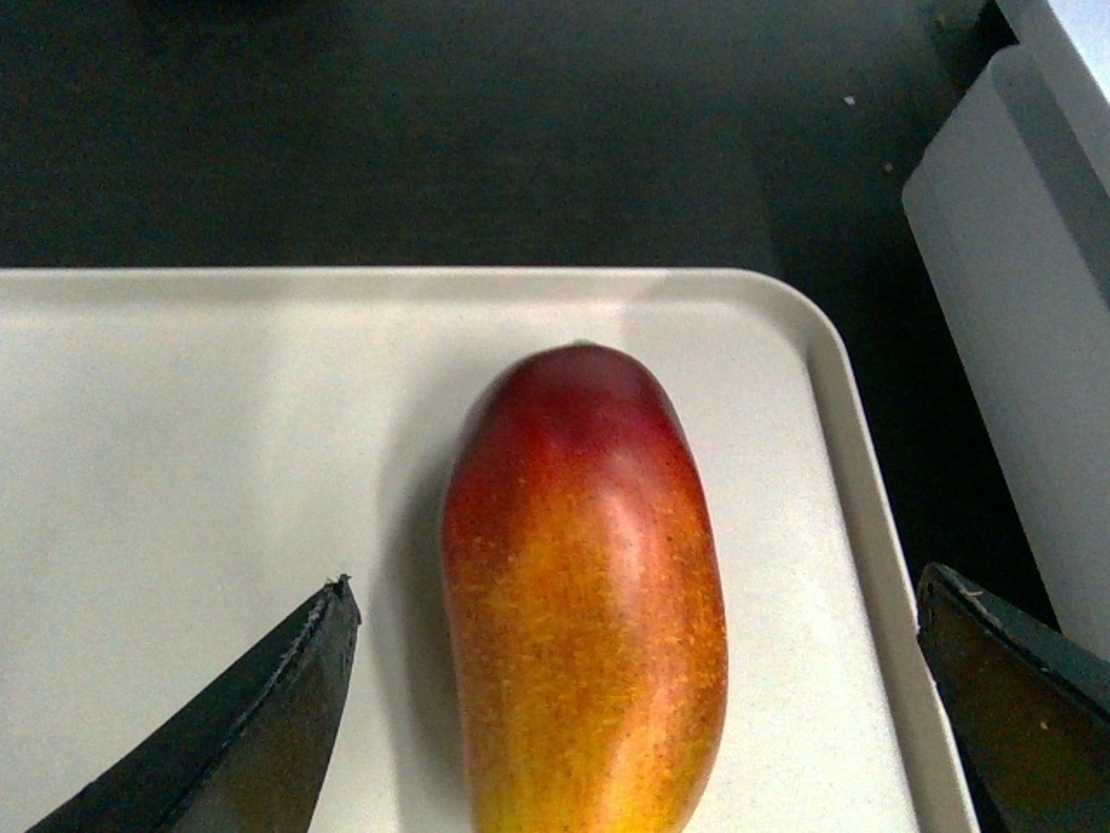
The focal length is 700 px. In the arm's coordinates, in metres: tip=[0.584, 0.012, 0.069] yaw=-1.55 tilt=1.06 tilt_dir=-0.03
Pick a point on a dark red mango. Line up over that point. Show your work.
Dark red mango: pixel (585, 592)
Where the gripper would land: (611, 640)
Error right in the picture ≈ -0.005 m
Error up in the picture ≈ 0.008 m
Picture right, in the arm's axes = (cos(yaw), sin(yaw)) = (cos(-1.55), sin(-1.55)) = (0.021, -1.000)
Picture up, in the arm's axes = (-sin(yaw), cos(yaw)) = (1.000, 0.021)
Move = error right · picture right + error up · picture up = -0.005 · (0.021, -1.000) + 0.008 · (1.000, 0.021) = (0.008, 0.005) m
Target = tip + move = (0.584, 0.012) + (0.008, 0.005) = (0.592, 0.017) m
Distance to move = √(0.008² + 0.005²) = 0.009 m
Already lined up (within 0.02 m)? 0.009 < 0.02, so yes
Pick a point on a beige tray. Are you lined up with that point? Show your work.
Beige tray: pixel (176, 450)
Where the gripper would land: (611, 640)
Error right in the picture ≈ -0.115 m
Error up in the picture ≈ 0.065 m
Picture right, in the arm's axes = (cos(yaw), sin(yaw)) = (cos(-1.55), sin(-1.55)) = (0.021, -1.000)
Picture up, in the arm's axes = (-sin(yaw), cos(yaw)) = (1.000, 0.021)
Move = error right · picture right + error up · picture up = -0.115 · (0.021, -1.000) + 0.065 · (1.000, 0.021) = (0.063, 0.116) m
Target = tip + move = (0.584, 0.012) + (0.063, 0.116) = (0.647, 0.128) m
Distance to move = √(0.063² + 0.116²) = 0.132 m
Lined up (within 0.02 m)? 0.132 ≥ 0.02, so no
